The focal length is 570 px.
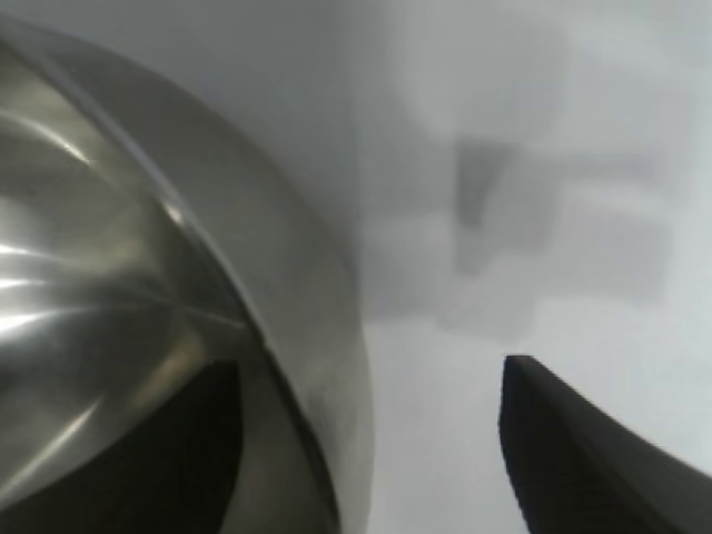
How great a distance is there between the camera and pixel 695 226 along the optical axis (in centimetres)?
14.0

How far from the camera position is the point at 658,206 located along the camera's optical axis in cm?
14.2

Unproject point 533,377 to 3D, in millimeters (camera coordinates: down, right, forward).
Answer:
(23, 32, 106)

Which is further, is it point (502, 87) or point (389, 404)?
point (389, 404)

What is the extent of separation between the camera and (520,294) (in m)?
0.159

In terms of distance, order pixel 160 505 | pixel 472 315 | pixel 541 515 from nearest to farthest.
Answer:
pixel 160 505 → pixel 541 515 → pixel 472 315

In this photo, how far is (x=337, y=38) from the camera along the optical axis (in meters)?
0.161

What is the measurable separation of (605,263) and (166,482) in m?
0.118

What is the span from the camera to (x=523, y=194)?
15.3 centimetres

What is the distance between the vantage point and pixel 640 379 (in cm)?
15.3

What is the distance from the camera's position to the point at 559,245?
15.2cm

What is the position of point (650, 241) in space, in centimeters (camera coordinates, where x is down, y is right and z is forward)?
(-0.3, 7.3, 14.5)

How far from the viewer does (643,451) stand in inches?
3.23

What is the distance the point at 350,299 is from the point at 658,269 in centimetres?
8.5

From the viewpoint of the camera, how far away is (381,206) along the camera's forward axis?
0.168m

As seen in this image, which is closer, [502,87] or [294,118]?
[502,87]

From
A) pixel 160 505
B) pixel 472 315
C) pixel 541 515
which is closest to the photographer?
pixel 160 505

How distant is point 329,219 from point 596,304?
79mm

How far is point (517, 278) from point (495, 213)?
19 millimetres

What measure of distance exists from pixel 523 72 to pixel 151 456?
122 millimetres

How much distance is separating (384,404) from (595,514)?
10.7 centimetres

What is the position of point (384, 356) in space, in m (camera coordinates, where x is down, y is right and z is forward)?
(0.032, 0.008, 0.178)
